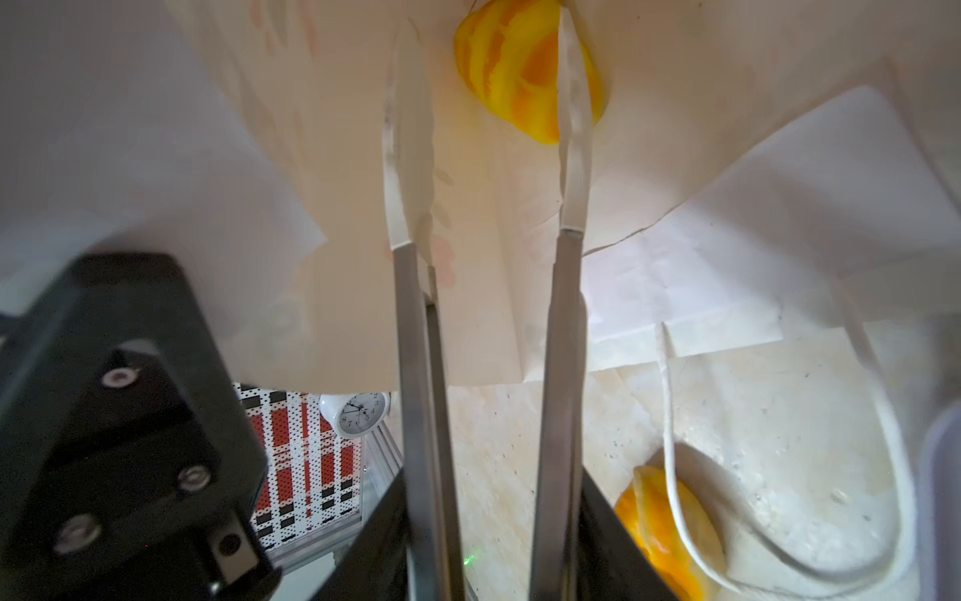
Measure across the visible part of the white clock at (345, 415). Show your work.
Actual size ≈ 8.4 cm
Edges: (323, 417), (386, 414)
Size in the image = √((386 − 323)² + (417 − 414)²) = 63 px
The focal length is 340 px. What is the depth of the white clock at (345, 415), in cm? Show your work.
Distance from the camera = focal length × actual size / size in the image = 340 × 8.4 / 63 = 45.3 cm
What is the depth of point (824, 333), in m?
0.12
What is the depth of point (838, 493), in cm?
11.8
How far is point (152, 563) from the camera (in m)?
0.10
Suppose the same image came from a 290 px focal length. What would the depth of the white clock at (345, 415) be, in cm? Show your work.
Distance from the camera = focal length × actual size / size in the image = 290 × 8.4 / 63 = 38.7 cm
